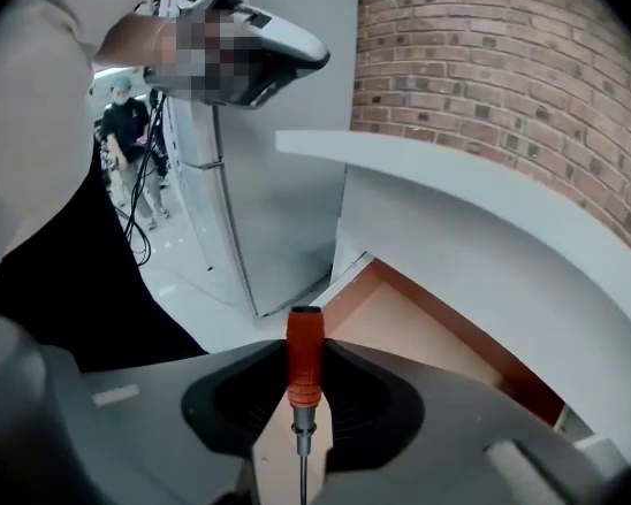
**Camera distance of point [448, 342]?
1. 13.9 inches 2. 7.6 inches**
2

**What distance separates the drawer at pixel [423, 326] from the camera?
1. 17.3 inches 2. 4.1 inches 3. 8.4 inches**
3

**Identify whichever of point [221, 330] and point [286, 252] lies farther from the camera.
1. point [286, 252] 2. point [221, 330]**
2

**Tell me: point [225, 224] or the screwdriver at pixel [304, 354], which is nearer the camera?
1. point [225, 224] 2. the screwdriver at pixel [304, 354]**
2

**Out of point [221, 303] and point [385, 301], which is closer in?
1. point [221, 303] 2. point [385, 301]**
2

**For this image, is point [422, 322] less than 5 inches away from the camera?
1. No 2. Yes**
1

